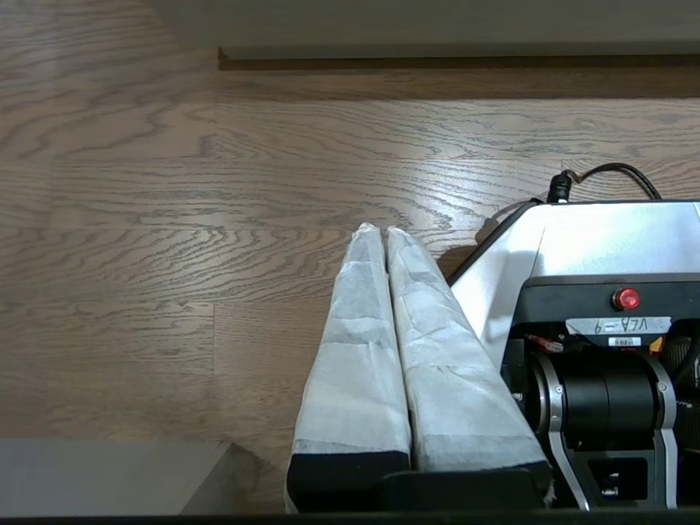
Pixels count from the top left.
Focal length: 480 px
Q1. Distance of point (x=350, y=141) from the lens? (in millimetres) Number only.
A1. 871

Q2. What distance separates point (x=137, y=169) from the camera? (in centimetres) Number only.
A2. 87.0

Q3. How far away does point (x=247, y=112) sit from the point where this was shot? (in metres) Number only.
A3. 0.876

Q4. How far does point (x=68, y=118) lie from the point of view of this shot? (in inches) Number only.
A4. 34.4

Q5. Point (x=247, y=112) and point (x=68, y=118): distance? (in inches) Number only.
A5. 13.3

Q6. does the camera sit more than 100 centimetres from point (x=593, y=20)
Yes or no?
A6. No.

